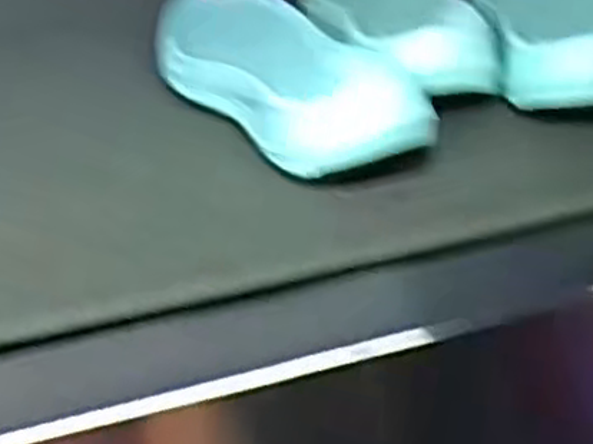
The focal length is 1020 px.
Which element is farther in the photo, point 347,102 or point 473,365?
point 473,365

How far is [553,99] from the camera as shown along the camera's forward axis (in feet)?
1.61

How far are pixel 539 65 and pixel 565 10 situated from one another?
0.316ft

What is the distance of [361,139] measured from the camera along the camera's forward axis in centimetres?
42.0

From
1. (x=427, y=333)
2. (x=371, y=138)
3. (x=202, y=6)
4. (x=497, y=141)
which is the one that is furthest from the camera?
(x=202, y=6)

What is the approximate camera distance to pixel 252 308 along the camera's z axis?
0.38 m

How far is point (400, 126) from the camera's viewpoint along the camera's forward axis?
1.398 ft

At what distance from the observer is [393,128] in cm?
42.5

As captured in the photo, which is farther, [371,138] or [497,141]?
[497,141]

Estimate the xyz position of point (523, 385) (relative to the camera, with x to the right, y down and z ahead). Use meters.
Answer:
(0.184, 0.133, 0.816)

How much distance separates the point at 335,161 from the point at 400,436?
0.42 meters

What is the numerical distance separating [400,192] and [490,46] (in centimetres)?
11.1

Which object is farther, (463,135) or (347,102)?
(463,135)

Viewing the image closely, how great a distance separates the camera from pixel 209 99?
0.50m

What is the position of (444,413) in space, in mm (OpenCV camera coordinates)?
(119, 153, 807)

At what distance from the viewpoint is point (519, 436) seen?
0.81 m

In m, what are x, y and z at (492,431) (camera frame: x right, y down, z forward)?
(0.157, 0.169, 0.808)

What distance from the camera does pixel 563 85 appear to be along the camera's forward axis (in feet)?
1.60

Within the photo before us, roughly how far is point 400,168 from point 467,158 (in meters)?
0.03

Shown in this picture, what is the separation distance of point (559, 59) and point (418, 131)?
0.331ft

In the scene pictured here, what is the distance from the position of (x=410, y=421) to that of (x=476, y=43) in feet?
1.27

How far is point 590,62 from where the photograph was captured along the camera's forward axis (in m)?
0.49

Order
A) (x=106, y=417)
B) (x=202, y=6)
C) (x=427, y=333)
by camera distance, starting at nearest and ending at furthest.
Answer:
(x=106, y=417)
(x=427, y=333)
(x=202, y=6)
